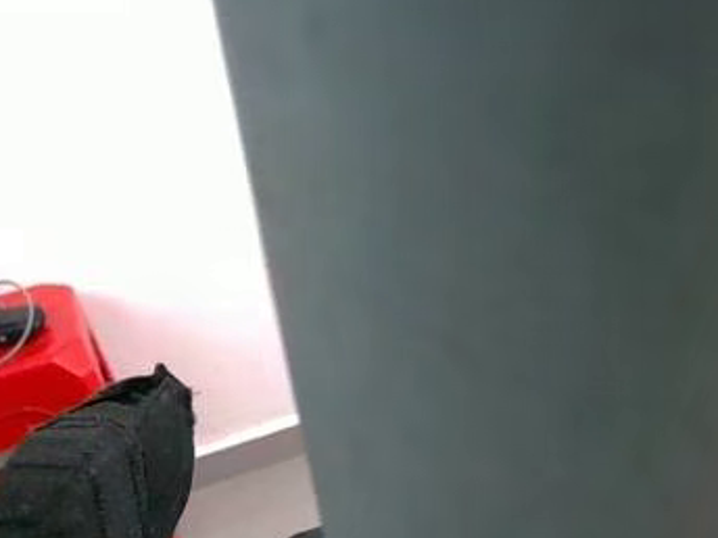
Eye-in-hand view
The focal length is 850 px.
What's the z-distance of the spot at pixel (666, 121) from the camera?
(A) 3.0 cm
(B) 4.5 cm
=> B
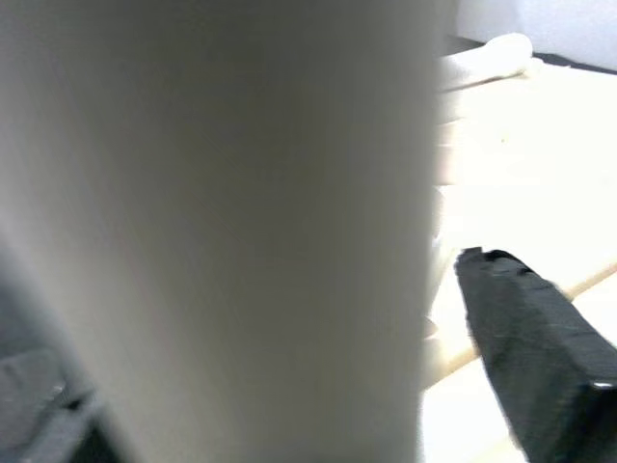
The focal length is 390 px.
What's the z-distance of the spot at pixel (149, 335) from the camera?
(A) 5.2 cm
(B) 9.0 cm
=> A
